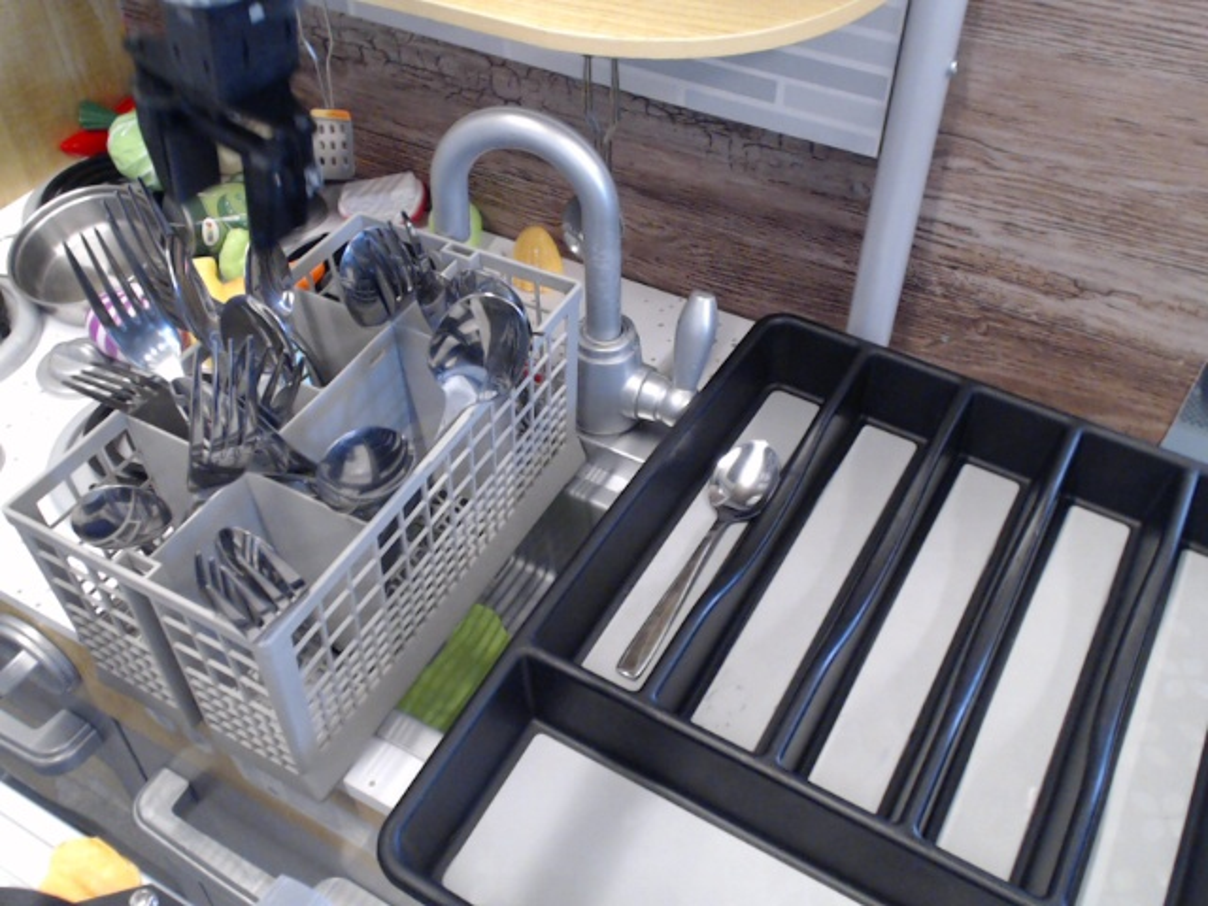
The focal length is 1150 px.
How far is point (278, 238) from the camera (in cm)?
50.5
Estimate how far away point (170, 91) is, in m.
0.49
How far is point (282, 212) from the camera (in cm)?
49.9
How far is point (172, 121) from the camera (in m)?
0.50
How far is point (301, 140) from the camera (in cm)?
46.2
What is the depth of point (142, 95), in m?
0.49
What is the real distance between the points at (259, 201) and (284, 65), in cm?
5.8
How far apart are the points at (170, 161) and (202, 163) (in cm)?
1.9
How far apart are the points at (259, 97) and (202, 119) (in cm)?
3.4
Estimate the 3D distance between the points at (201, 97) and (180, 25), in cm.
2.8
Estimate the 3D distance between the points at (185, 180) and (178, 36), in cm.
8.1
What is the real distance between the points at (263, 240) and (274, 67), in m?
0.07
